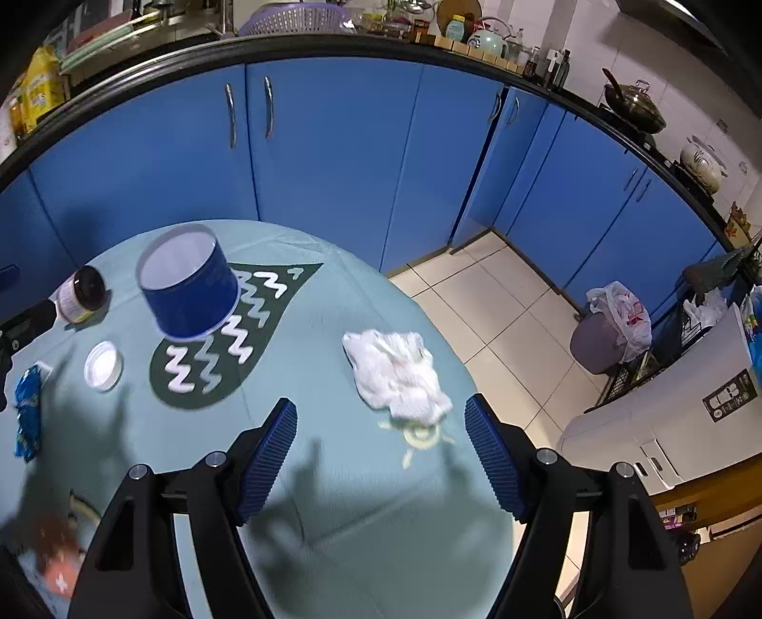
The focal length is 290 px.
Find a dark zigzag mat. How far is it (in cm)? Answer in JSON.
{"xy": [224, 338], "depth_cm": 19.6}
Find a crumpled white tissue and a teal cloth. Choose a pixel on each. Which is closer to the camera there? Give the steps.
Crumpled white tissue: at (398, 372), depth ~ 17.1 cm
Teal cloth: at (334, 500), depth ~ 14.6 cm
Depths: 14.6 < 17.1
Answer: teal cloth
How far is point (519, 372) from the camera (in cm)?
92.7
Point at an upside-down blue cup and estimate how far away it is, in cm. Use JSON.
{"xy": [188, 286], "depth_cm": 16.4}
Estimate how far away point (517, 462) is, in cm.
7.3
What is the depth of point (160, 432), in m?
0.147
